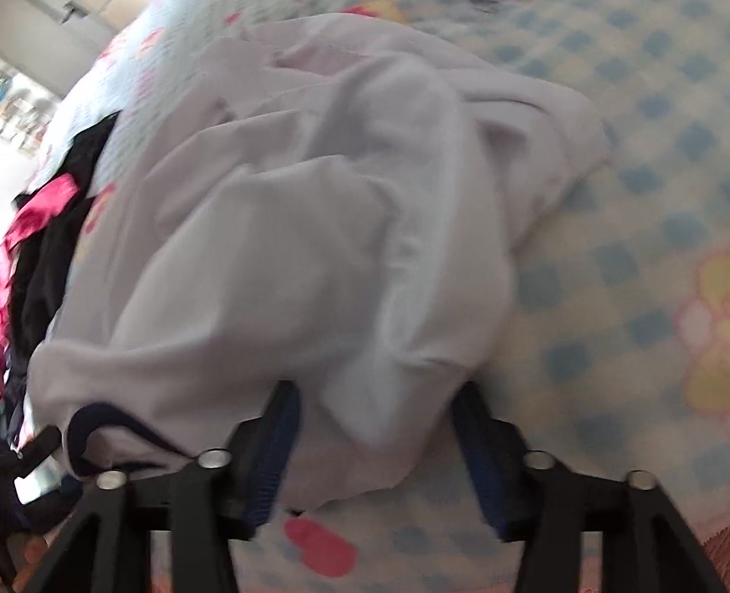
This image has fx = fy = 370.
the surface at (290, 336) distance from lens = 116 mm
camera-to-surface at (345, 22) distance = 203 mm
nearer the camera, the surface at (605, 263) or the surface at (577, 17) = the surface at (605, 263)
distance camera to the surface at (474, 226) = 104 mm
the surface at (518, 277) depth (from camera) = 124 mm
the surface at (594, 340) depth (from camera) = 105 mm
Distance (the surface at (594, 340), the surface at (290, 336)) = 102 mm
